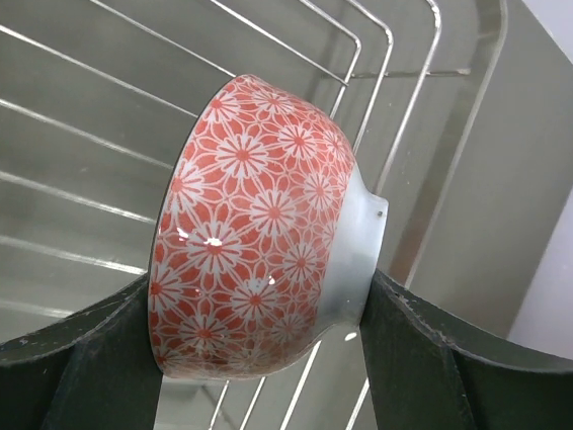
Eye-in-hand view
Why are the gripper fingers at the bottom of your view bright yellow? They aren't yellow; they're black.
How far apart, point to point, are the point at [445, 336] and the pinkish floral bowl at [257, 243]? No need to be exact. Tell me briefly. Best guess: 5 centimeters.
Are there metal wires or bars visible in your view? Yes, several thin metal bars run across the scene.
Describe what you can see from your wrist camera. A glossy reddish bowl with a white flower-like pattern and a white foot is tilted on its side between two black gripper fingers. Behind it is a wire rack with thin metal bars over a greyish surface. A pale surface shows at the right edge.
